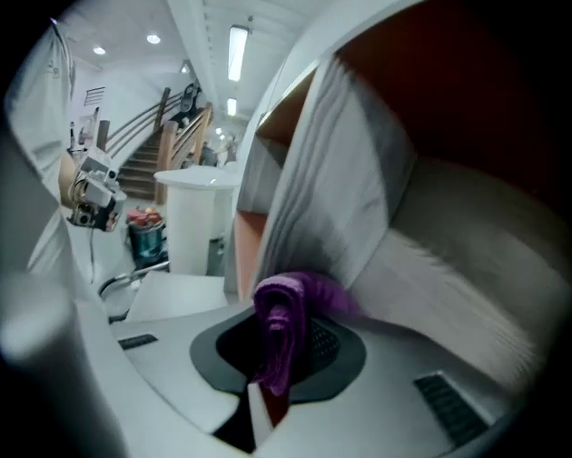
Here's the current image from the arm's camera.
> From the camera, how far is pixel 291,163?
approximately 2.7 inches
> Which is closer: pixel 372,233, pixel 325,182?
pixel 325,182
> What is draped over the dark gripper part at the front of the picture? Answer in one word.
Cloth
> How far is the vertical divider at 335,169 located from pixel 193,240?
approximately 37.3 inches
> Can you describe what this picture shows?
A wrist camera view shows a gripper with a piece of purple fabric beside a shelf unit, with a staircase and a round white table in the background.
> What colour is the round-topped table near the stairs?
White
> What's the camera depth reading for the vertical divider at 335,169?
approximately 3.1 inches
